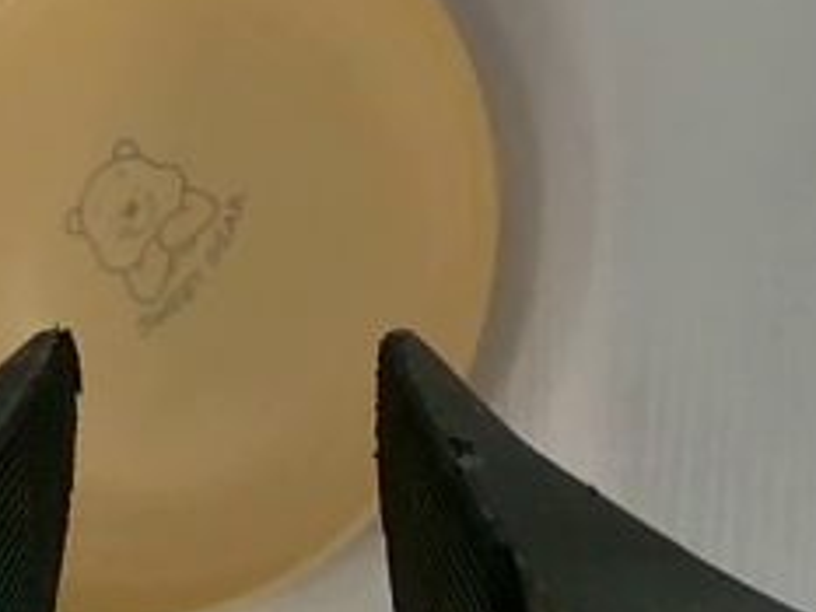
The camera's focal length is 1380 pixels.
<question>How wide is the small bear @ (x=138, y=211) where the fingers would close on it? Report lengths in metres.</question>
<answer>Around 0.033 metres.</answer>
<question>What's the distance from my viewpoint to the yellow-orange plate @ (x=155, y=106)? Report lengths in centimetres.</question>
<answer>Around 36.5 centimetres.</answer>
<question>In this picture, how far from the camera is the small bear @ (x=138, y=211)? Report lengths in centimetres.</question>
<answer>Around 36.3 centimetres.</answer>
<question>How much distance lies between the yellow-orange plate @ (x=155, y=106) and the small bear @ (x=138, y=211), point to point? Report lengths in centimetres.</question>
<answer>Around 2.8 centimetres.</answer>
